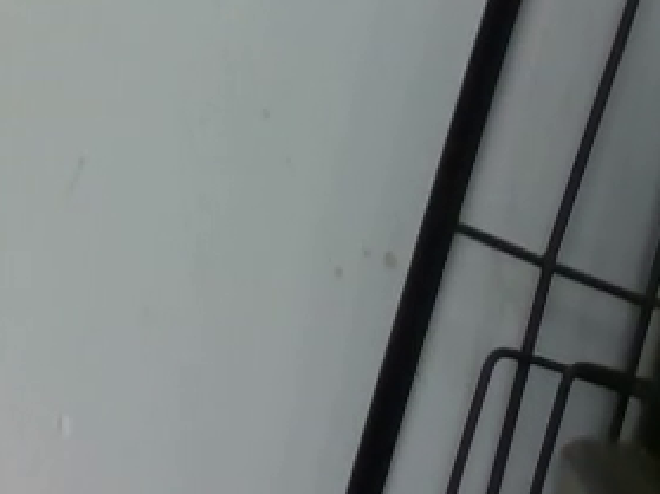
estimated 3D distance, the point at [301, 206] to the point at [547, 440]: 5.8 inches
estimated 3D distance, the point at [266, 145] to the point at [384, 294]: 2.7 inches
estimated 3D distance, the point at [237, 369] to the point at [325, 339]: 1.4 inches
the point at [266, 145] distance from lens: 17.2 inches
the point at [438, 81] depth from viewpoint: 18.8 inches
the point at [547, 440] vs the point at [325, 339] nearer camera: the point at [325, 339]
the point at [384, 294] depth estimate: 18.5 inches
